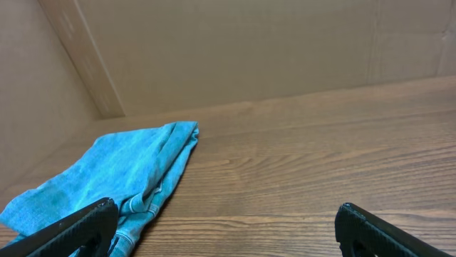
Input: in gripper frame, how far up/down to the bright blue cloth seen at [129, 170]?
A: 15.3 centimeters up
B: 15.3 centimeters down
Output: B
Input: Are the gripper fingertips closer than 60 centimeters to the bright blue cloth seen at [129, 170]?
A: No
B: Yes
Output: B
